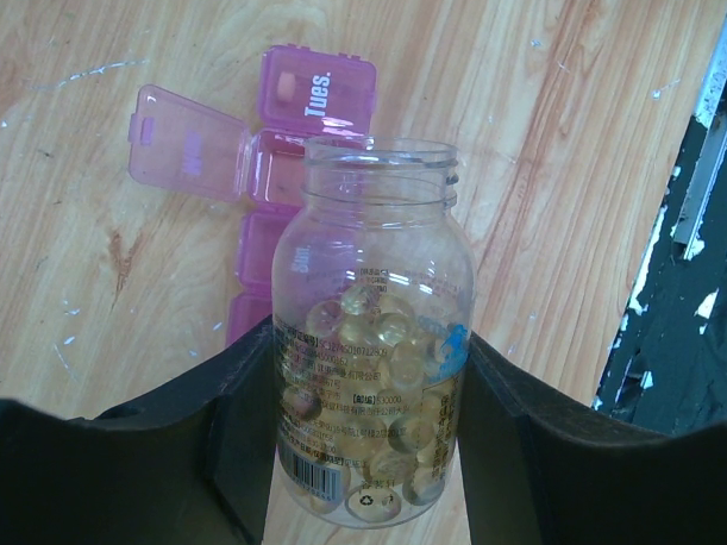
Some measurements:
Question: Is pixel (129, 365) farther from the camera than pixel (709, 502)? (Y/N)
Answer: Y

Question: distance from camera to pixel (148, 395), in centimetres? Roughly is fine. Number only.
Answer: 8

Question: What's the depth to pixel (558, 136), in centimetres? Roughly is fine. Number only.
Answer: 19

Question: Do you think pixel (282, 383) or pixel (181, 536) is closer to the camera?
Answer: pixel (181, 536)

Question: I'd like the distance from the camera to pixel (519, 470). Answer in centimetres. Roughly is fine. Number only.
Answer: 8

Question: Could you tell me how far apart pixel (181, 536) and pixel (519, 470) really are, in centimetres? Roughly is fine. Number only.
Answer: 6

